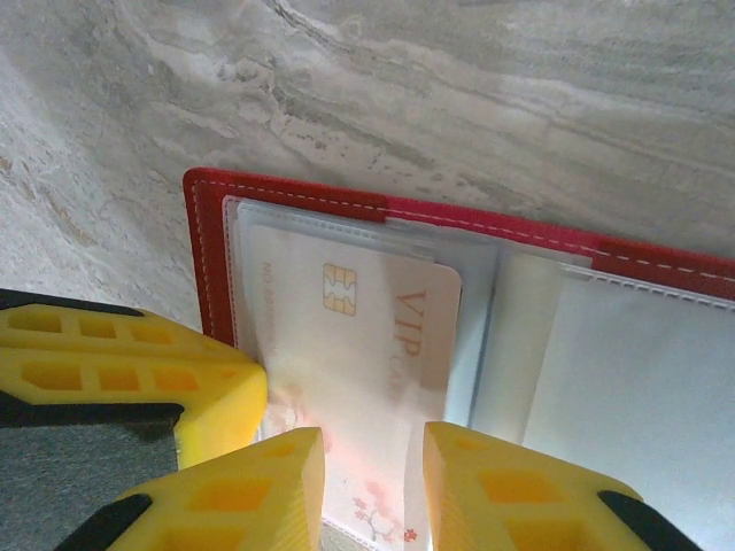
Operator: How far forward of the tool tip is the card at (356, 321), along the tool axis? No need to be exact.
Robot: 2 cm
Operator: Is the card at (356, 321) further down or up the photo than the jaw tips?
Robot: Up
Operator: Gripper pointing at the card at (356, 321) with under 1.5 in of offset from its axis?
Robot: Yes
